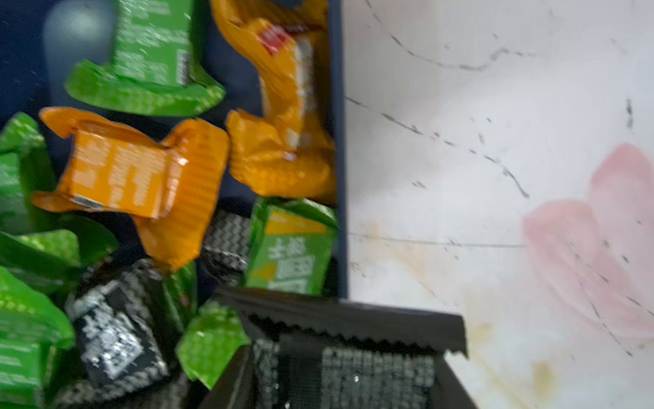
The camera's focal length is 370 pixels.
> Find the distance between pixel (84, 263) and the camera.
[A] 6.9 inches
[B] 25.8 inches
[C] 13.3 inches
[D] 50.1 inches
A
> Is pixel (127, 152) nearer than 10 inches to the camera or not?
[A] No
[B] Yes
B
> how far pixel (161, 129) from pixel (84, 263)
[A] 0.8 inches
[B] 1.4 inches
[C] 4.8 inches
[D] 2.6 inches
D
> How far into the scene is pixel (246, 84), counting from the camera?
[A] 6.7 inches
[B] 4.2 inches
A
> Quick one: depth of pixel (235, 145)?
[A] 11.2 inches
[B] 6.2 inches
B
